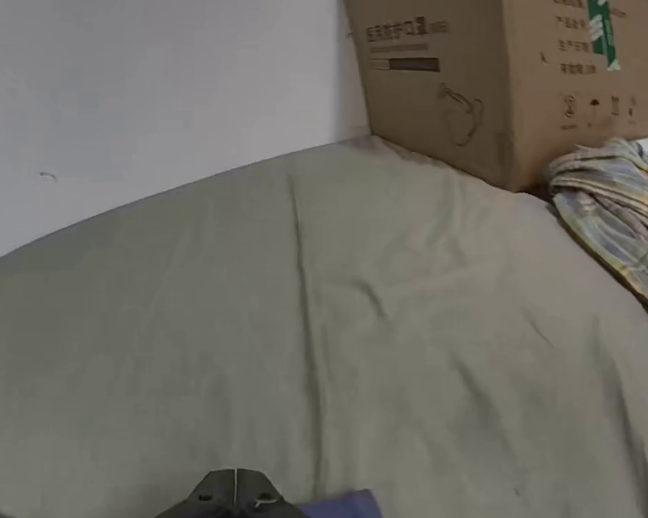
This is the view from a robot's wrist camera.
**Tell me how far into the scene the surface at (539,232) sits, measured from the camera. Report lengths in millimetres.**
500 millimetres.

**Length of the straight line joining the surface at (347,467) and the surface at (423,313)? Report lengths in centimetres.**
Roughly 18.6 centimetres.

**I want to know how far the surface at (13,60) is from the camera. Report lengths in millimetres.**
Roughly 720 millimetres.

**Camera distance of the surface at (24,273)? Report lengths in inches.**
Close to 27.4 inches.

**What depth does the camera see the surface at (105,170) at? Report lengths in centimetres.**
Roughly 93.5 centimetres.

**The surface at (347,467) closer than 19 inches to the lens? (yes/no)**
yes

